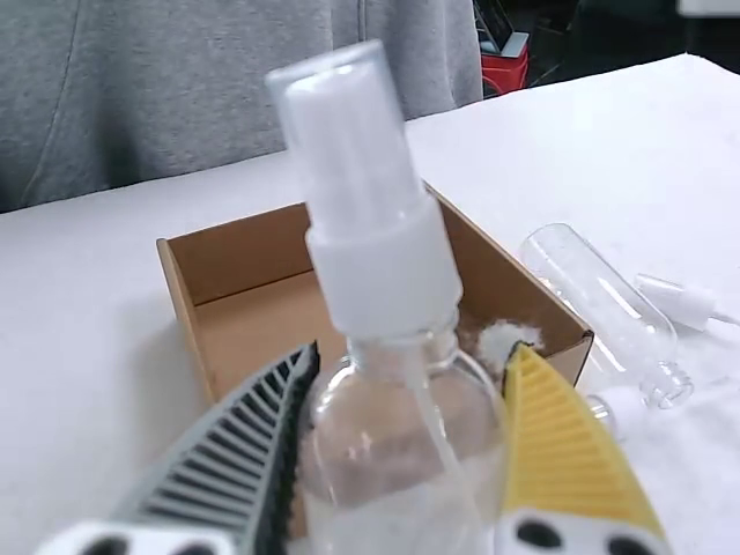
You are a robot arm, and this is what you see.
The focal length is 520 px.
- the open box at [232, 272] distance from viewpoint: 33.0 centimetres.
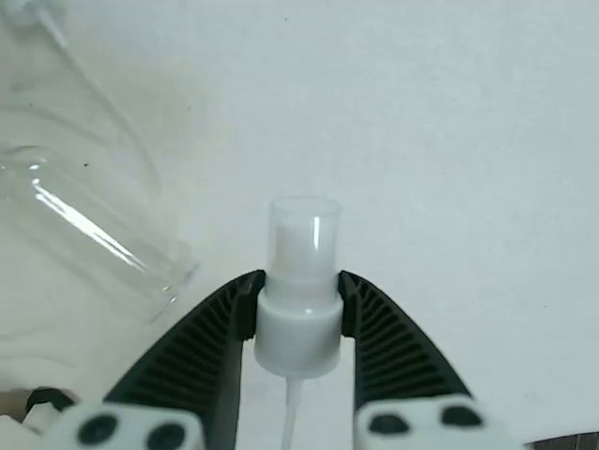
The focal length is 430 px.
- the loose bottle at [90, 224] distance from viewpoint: 22.7 centimetres.
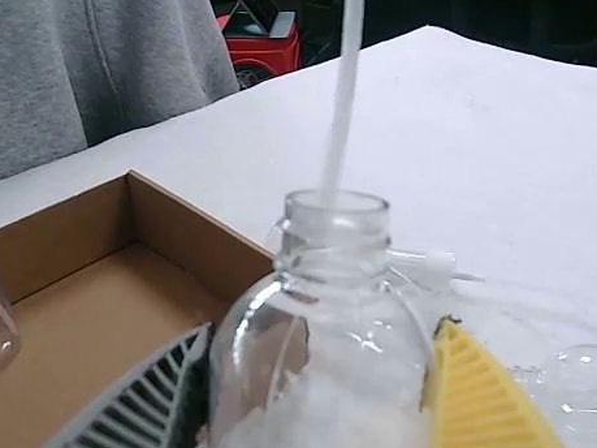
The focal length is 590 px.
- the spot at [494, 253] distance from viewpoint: 37.8 centimetres.
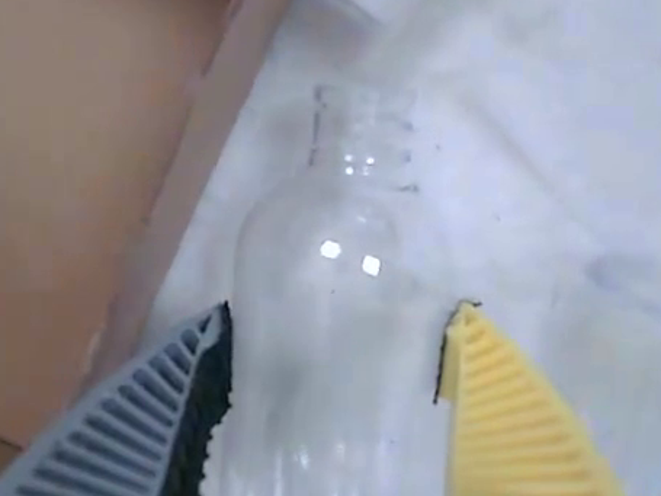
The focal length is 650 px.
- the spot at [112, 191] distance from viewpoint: 14.5 centimetres.
